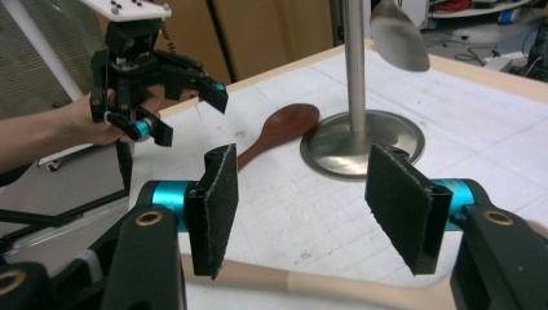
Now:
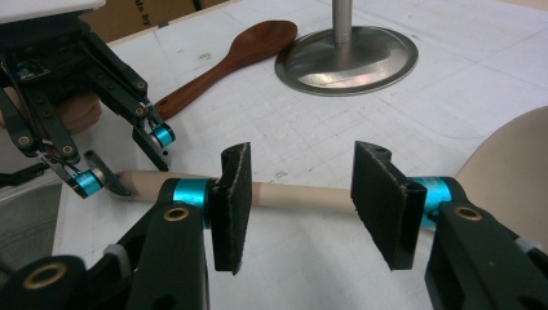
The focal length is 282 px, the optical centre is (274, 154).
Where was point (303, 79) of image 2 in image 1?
[324, 162]
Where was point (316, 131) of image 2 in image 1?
[335, 215]
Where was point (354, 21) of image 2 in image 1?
[369, 104]
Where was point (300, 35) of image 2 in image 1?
[322, 117]
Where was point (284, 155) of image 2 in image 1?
[308, 237]
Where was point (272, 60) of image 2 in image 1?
[297, 142]
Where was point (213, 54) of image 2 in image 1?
[247, 132]
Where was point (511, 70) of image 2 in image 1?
[507, 163]
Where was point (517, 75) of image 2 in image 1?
[513, 168]
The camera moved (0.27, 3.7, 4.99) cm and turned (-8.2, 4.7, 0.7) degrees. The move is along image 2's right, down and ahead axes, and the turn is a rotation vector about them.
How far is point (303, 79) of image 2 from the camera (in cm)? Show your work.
In image 1: (324, 162)
Lens distortion: small
Without the rotation = (324, 162) rotated by (8.2, -4.7, -0.7) degrees = (300, 121)
Parallax in y = 121 - 79 = 42 px
Pixels from centre = 121 - 154 = -33 px
Depth = (focal length · move down - pixels from centre · move ahead) / parallax = (282 · 3.7 - (-33) · 4.99) / 42 = (1043.4 - (-164.67)) / 42 = 1208.07 / 42 = 28.8 cm
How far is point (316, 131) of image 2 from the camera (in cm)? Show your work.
In image 1: (335, 215)
Lens distortion: small
Without the rotation = (335, 215) rotated by (8.2, -4.7, -0.7) degrees = (311, 173)
Parallax in y = 173 - 131 = 42 px
Pixels from centre = 173 - 154 = 19 px
Depth = (focal length · move down - pixels from centre · move ahead) / parallax = (282 · 3.7 - 19 · 4.99) / 42 = (1043.4 - 94.81) / 42 = 948.59 / 42 = 22.6 cm
